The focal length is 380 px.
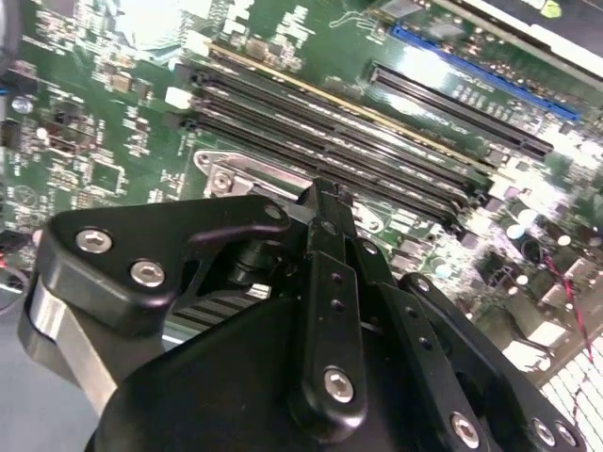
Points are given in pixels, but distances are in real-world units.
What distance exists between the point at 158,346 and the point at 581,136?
19.9 centimetres

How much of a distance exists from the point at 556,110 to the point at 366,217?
3.77 inches

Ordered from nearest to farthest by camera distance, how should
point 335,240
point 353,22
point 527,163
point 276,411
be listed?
point 276,411 → point 335,240 → point 353,22 → point 527,163

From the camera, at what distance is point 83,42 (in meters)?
0.161

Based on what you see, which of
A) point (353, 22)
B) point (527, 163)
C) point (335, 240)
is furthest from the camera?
point (527, 163)

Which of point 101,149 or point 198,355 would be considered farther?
point 101,149

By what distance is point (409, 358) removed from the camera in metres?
0.077

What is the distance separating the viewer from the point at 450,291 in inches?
8.58

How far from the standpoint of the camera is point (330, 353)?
0.068 m

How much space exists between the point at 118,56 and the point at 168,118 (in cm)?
3.8

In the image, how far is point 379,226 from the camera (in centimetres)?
19.8

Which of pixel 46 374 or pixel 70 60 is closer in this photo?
pixel 70 60

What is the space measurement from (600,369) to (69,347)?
221 millimetres

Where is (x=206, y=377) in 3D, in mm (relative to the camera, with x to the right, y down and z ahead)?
(-15, 25, 61)

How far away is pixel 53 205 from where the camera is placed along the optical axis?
201 mm

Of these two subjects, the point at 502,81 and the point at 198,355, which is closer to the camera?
the point at 198,355

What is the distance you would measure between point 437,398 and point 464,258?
0.504ft

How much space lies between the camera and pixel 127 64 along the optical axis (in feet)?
0.540

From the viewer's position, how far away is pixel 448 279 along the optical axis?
0.214 m

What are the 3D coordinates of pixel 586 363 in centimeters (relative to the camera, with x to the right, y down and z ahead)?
(14.2, 6.9, 18.3)

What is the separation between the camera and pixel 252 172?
0.607ft

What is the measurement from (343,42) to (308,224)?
0.087 metres

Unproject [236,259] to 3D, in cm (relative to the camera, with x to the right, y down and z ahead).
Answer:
(-1.8, 1.0, 10.5)
